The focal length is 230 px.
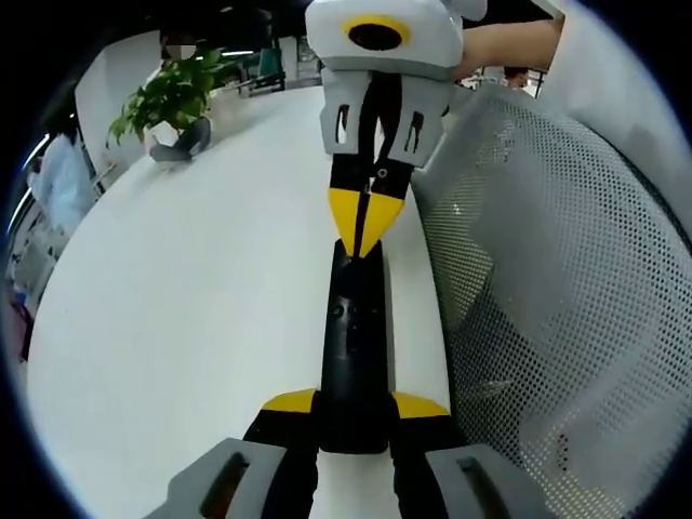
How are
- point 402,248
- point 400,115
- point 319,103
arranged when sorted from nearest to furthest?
point 400,115
point 402,248
point 319,103

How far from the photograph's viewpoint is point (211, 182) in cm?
29.0

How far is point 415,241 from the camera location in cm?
20.3

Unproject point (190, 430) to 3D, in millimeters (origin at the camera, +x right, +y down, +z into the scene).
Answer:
(-120, 109, 103)

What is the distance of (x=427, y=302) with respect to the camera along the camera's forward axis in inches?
6.60

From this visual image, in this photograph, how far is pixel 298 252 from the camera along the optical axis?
196 mm

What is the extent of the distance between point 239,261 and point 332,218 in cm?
9.9

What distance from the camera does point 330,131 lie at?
123 millimetres

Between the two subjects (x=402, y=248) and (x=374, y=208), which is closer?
(x=374, y=208)

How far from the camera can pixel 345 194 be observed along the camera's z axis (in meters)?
0.140

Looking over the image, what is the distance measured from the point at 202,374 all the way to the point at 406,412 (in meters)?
0.144

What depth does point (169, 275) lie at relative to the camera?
0.182 meters

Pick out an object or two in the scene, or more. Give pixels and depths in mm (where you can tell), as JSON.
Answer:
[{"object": "long black remote", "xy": [355, 346], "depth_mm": 127}, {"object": "potted plant", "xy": [168, 97]}, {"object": "white table", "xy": [195, 281], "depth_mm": 178}]

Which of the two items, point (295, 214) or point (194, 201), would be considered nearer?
point (295, 214)

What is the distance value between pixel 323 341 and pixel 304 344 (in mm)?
14

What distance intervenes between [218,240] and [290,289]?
0.112 metres

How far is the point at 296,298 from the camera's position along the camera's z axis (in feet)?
0.555

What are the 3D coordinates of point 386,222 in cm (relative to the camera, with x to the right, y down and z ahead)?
(1.9, -3.6, 14.4)
